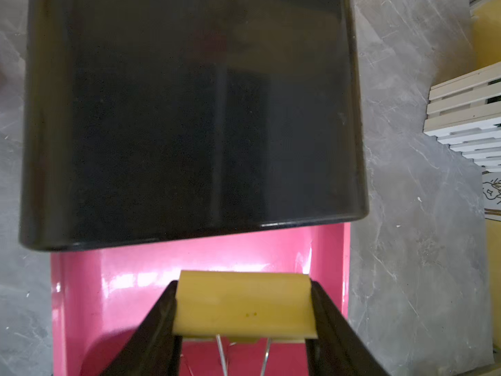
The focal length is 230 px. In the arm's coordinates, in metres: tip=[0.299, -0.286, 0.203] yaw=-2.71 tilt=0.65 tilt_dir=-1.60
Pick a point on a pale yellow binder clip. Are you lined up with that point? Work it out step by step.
Pale yellow binder clip: at (245, 306)
Going straight down, the gripper lands at: (239, 293)
Gap right in the image ≈ -0.005 m (measured in the arm's xy plane; from this camera angle, the point appears right of the landing spot)
Gap up in the image ≈ 0.006 m (measured in the arm's xy plane; from this camera angle, the point appears below the landing spot)
Image right, in the arm's axes = (cos(yaw), sin(yaw)) = (cos(-2.71), sin(-2.71)) = (-0.908, -0.418)
Image up, in the arm's axes = (-sin(yaw), cos(yaw)) = (0.418, -0.908)
Move = gap right × image right + gap up × image up = -0.005 × (-0.908, -0.418) + 0.006 × (0.418, -0.908) = (0.007, -0.003) m
Goal = tip + move = (0.299, -0.286) + (0.007, -0.003) = (0.306, -0.289) m
Length of the move = √(0.007² + (-0.003)²) = 0.008 m
Lined up (within 0.02 m)? 0.008 < 0.02, so yes
